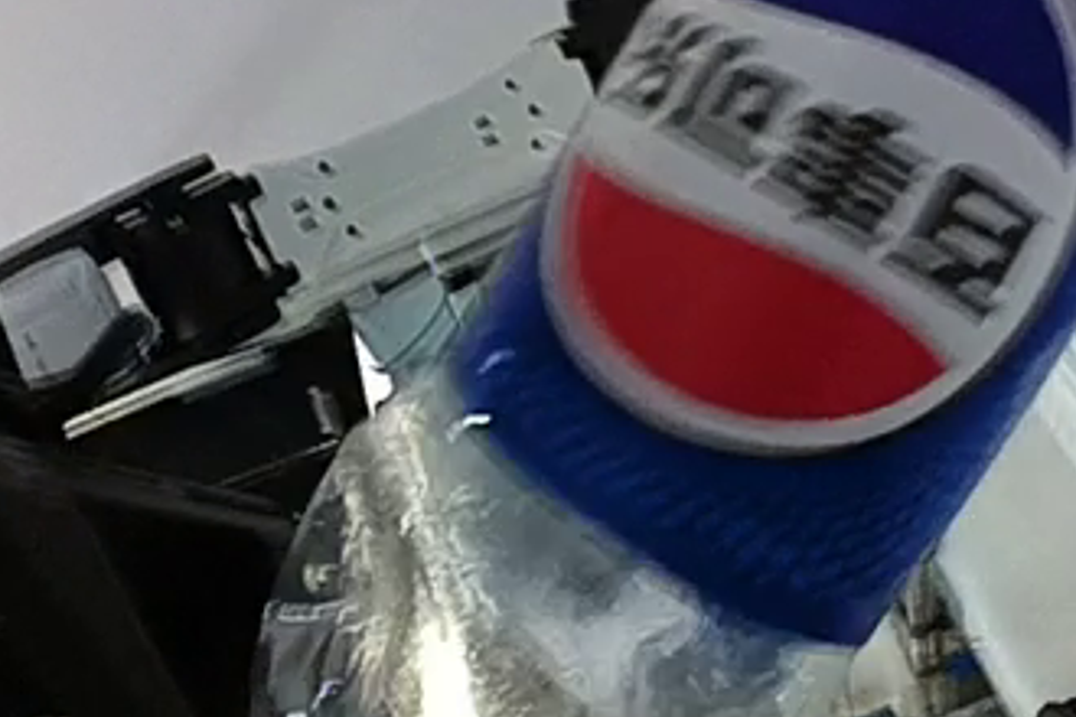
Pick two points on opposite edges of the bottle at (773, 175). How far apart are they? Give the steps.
Actual span ≈ 4.9 cm
Opposite edges: (610, 74), (1059, 352)
Span in the image = √((1059 − 610)² + (352 − 74)²) = 528 px
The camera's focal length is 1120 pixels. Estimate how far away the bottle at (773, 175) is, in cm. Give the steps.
Distance = focal length × actual span / span in the image = 1120 × 4.9 / 528 = 10.4 cm
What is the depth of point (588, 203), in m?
0.102
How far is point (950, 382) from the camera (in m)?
0.090
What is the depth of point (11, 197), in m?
0.824
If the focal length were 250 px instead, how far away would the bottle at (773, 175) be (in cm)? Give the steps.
Distance = focal length × actual span / span in the image = 250 × 4.9 / 528 = 2.3 cm
